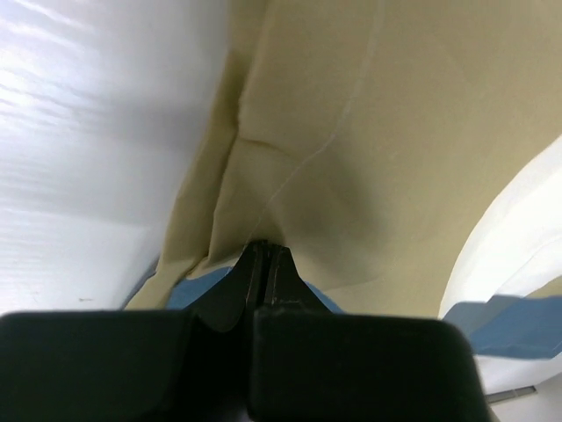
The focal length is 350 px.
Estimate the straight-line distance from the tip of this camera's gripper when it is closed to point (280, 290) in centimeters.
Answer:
5.7

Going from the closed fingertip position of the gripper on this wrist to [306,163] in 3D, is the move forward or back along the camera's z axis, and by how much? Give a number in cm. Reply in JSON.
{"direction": "back", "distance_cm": 2.7}

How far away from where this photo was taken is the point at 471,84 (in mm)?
117

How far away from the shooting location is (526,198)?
0.171 m

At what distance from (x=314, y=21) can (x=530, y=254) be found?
0.210m

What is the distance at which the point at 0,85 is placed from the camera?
82 mm

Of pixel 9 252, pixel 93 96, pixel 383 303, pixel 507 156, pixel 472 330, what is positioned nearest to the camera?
pixel 93 96

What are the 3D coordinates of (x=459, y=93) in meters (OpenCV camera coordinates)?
(0.062, -0.042, 0.118)

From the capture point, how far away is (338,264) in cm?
16.6

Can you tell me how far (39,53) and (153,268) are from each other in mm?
86

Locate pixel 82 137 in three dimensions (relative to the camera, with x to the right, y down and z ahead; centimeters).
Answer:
(-5.5, -2.1, 9.6)

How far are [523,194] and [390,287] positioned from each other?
0.264 ft

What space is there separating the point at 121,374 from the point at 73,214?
3.92 inches

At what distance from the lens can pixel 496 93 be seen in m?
0.122

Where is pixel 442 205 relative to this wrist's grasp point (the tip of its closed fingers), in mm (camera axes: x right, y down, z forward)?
(79, -21, 6)

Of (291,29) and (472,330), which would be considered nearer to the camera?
(291,29)

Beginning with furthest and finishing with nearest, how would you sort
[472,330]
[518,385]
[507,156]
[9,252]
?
[518,385] > [472,330] > [507,156] > [9,252]

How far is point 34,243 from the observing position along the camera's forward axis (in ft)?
0.384

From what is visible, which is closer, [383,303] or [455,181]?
[455,181]

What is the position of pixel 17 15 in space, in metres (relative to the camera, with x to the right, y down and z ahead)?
(-0.057, -0.043, 0.074)

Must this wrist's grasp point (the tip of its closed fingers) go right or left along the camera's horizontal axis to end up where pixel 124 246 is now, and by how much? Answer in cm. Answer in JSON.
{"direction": "left", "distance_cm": 5.3}

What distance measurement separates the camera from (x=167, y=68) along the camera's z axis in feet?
0.291

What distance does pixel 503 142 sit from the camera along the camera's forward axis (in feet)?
0.458

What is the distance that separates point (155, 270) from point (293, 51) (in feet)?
0.321

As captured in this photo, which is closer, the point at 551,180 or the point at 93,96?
the point at 93,96

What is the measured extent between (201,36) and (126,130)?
0.112 ft

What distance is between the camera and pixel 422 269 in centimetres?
18.8
